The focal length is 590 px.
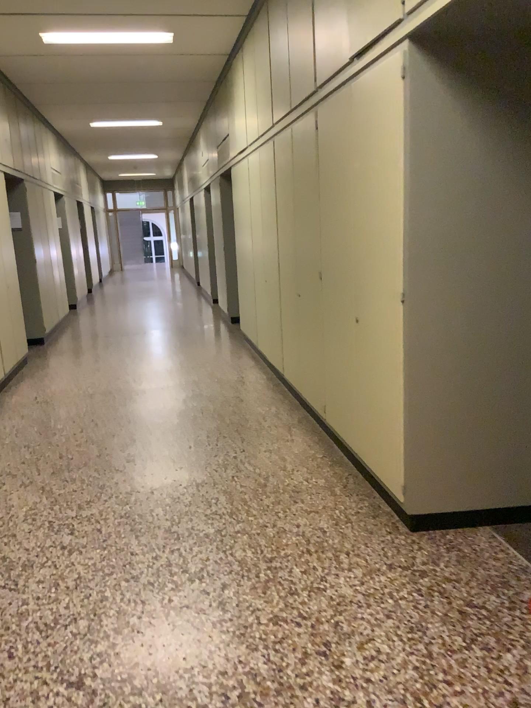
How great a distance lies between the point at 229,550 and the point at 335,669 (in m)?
0.89

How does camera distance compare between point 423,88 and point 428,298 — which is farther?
point 428,298

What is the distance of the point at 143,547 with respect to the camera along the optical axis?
113 inches

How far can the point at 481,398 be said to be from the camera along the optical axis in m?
2.72

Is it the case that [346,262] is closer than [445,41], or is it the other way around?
[445,41]

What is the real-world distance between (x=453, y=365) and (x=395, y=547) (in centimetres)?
89

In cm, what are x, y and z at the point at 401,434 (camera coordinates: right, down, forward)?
(63, 41, 273)

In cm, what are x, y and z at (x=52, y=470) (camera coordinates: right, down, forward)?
(-137, 80, 383)

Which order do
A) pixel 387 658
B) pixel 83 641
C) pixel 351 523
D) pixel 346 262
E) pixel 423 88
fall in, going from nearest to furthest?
pixel 387 658, pixel 83 641, pixel 423 88, pixel 351 523, pixel 346 262

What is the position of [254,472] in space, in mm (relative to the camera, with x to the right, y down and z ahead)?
(-61, 780, 3639)

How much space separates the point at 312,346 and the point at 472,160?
6.40 feet

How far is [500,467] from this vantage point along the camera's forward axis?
2.79 metres

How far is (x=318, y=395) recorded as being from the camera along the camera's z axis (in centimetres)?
420

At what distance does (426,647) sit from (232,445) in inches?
85.8

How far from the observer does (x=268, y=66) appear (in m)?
4.68

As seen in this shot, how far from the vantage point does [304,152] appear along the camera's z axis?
12.9 ft

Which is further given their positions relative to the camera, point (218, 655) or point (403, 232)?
point (403, 232)

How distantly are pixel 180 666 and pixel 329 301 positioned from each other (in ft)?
7.45

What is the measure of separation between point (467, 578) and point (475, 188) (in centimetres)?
165

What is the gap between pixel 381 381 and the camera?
2.92 metres

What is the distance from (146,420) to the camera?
4.67 m

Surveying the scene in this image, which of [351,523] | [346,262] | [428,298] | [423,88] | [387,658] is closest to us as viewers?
[387,658]

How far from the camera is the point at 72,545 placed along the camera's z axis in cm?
293
